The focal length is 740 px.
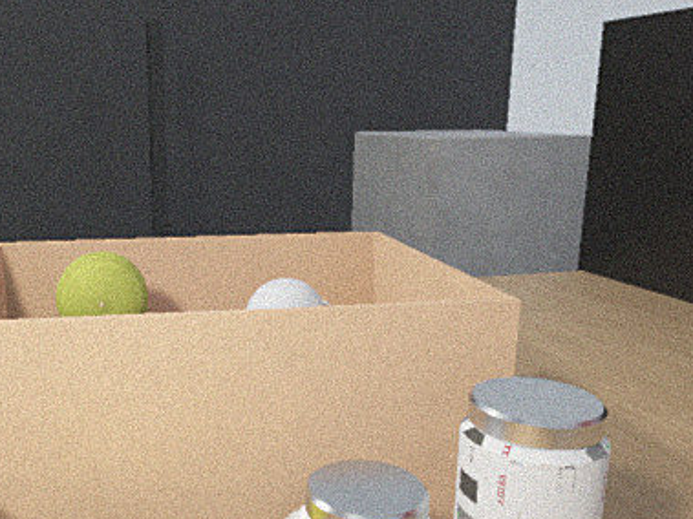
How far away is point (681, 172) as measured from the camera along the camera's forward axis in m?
1.263

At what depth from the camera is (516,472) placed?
38.1 centimetres

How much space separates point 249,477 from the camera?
0.505 m

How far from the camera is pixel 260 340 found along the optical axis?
48.8 centimetres

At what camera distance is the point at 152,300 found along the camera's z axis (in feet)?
2.472

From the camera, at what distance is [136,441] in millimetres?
476
